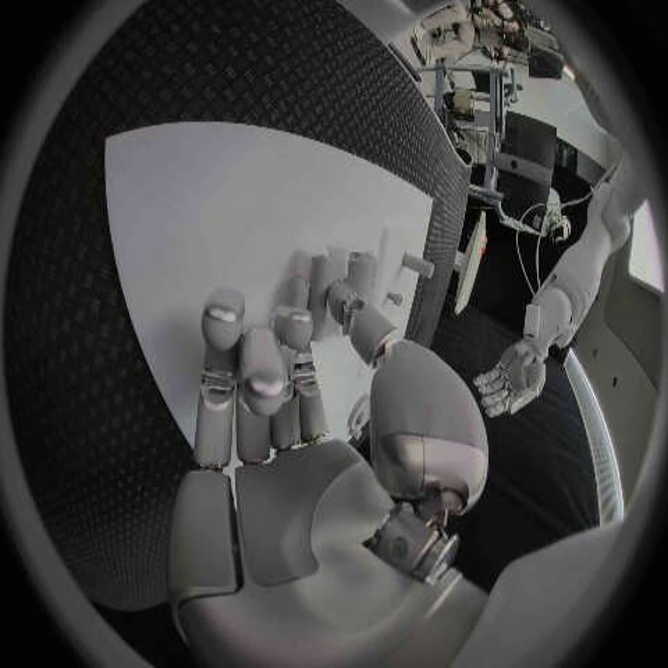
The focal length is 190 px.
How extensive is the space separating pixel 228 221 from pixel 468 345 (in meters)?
2.106

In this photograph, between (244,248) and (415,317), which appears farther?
(415,317)

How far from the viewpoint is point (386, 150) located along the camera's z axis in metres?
0.157

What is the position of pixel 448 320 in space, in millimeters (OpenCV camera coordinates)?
(1406, -105, 1918)

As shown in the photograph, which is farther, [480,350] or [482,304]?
[482,304]

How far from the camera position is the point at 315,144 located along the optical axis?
106 millimetres

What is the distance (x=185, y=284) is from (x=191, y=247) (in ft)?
0.056

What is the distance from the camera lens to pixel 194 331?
96 millimetres

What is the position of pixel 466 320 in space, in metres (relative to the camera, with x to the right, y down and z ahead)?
(1.749, -0.114, 1.977)

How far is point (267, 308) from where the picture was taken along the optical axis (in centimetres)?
13.0

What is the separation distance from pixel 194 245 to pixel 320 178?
0.095 m

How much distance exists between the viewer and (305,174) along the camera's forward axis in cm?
11.1

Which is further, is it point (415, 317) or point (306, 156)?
point (415, 317)

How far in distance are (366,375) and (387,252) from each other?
16.3cm

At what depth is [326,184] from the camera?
12.5cm

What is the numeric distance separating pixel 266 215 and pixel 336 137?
80 millimetres

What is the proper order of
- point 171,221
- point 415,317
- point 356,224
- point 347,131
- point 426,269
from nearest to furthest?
point 171,221
point 347,131
point 356,224
point 426,269
point 415,317

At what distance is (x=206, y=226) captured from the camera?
8.2 cm

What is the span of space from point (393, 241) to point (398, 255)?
28mm

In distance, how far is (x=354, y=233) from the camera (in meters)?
0.164

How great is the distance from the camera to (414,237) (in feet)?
0.837

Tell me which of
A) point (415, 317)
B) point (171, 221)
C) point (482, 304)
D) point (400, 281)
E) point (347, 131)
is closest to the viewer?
point (171, 221)

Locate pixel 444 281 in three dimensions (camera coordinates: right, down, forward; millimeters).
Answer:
(385, -134, 542)
